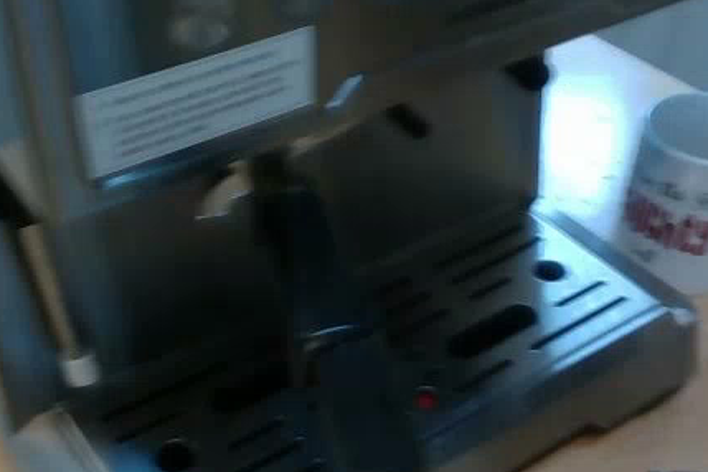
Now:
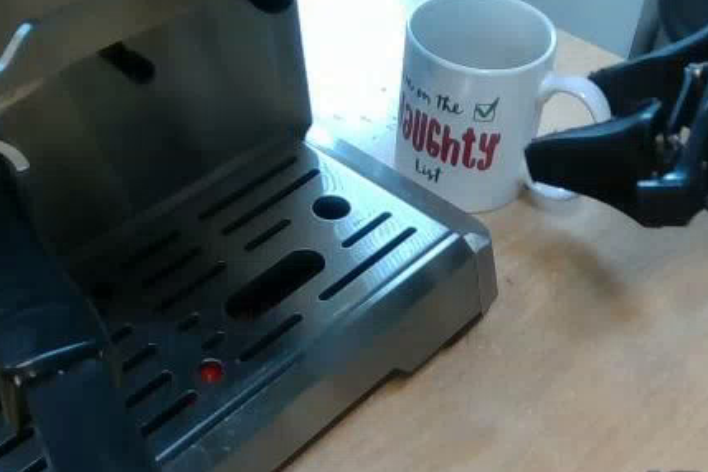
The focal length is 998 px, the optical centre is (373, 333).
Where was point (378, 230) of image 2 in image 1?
[591, 295]
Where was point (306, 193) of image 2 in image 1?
[527, 256]
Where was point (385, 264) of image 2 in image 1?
[594, 326]
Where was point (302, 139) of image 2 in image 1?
[527, 210]
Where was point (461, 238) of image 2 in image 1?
[669, 312]
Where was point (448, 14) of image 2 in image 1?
[685, 110]
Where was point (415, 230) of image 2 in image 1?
[625, 299]
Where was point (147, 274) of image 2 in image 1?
[381, 307]
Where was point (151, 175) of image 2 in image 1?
[395, 223]
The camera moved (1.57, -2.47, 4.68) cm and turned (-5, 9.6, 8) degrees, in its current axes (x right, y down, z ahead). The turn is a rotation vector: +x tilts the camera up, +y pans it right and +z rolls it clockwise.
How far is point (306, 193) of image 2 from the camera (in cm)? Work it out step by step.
Same point in image 1: (527, 256)
Lens distortion: small
With the camera's turn undone = (527, 256) rotated by (5, -9.6, -8) degrees = (342, 160)
Disparity in x = 342 - 306 = 36 px
Pixels from centre = 342 - 373 = -31 px
Depth = (focal length · move right - pixels from centre · move ahead) / disparity = (998 · 1.57 - (-31) · 4.68) / 36 = (1566.86 - (-145.08)) / 36 = 1711.94 / 36 = 47.6 cm
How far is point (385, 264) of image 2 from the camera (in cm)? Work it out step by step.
Same point in image 1: (594, 326)
Lens distortion: small
With the camera's turn undone = (594, 326) rotated by (5, -9.6, -8) degrees = (415, 221)
Disparity in y = 221 - 264 = -43 px
Pixels from centre = 221 - 333 = -112 px
Depth = (focal length · move down - pixels from centre · move ahead) / disparity = (998 · (-2.47) - (-112) · 4.68) / (-43) = (-2465.06 - (-524.16)) / (-43) = -1940.9 / (-43) = 45.1 cm
